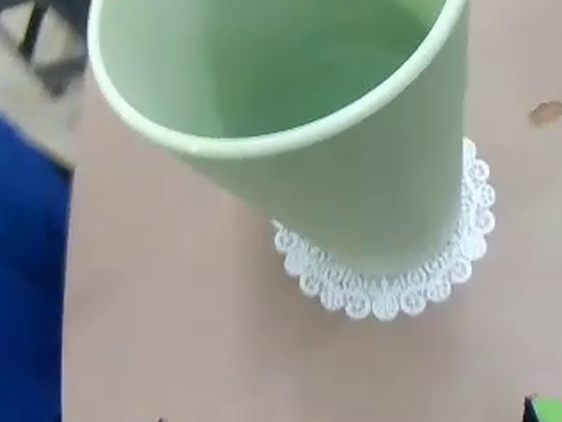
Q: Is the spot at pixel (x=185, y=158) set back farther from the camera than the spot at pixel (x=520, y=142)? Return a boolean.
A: False
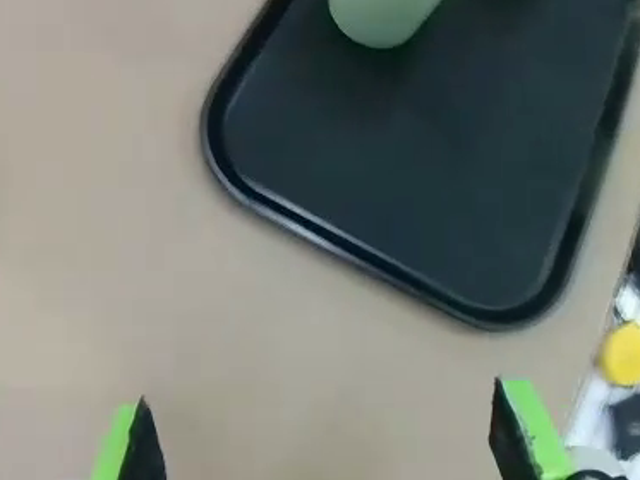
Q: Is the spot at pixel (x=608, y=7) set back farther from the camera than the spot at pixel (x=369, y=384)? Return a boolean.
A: True
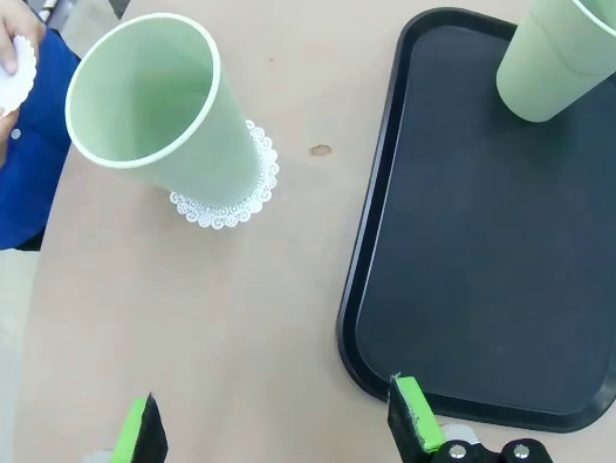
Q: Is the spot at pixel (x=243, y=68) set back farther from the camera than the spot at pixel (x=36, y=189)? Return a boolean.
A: False
